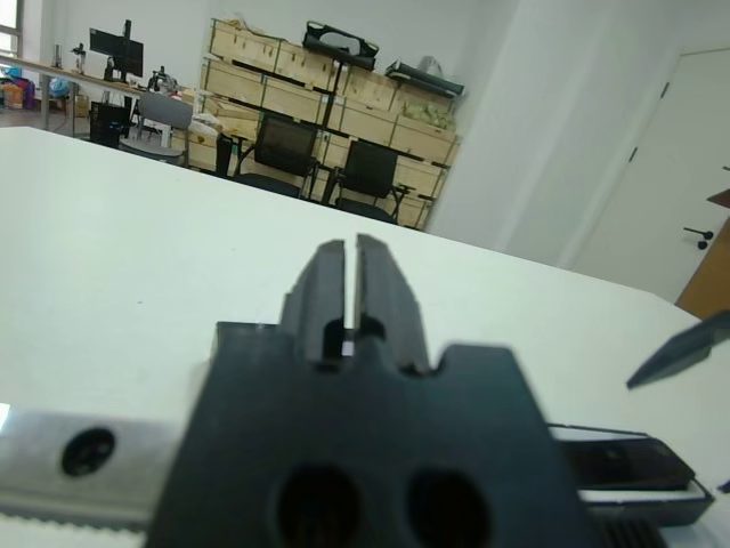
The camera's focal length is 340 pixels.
[request] Quick one: depth of the point at (x=443, y=159)? Roughly is fine. Reply in plain English.
[reply] The image puts the point at (x=443, y=159) at a depth of 3.0 metres.
[request] How far away does the point at (x=443, y=21) sit from the point where this was shot? Roughly is fine. Reply in plain English.
[reply] The distance from the camera to the point at (x=443, y=21) comes out to 2.9 metres.
[request] How far are the point at (x=306, y=69) and the point at (x=153, y=244) from each other? Roughly is fine. Reply in plain English.
[reply] The direct distance between the point at (x=306, y=69) and the point at (x=153, y=244) works out to 3.0 metres.
[request] Need depth of the point at (x=667, y=18) from the camera. Roughly is fine. Reply in plain English.
[reply] From the viewpoint of this photo, the point at (x=667, y=18) is 2.4 metres away.
[request] What's the range from the camera to the point at (x=306, y=69)? Roughly is fine. Reply in plain English.
[reply] The camera is separated from the point at (x=306, y=69) by 2.8 metres.
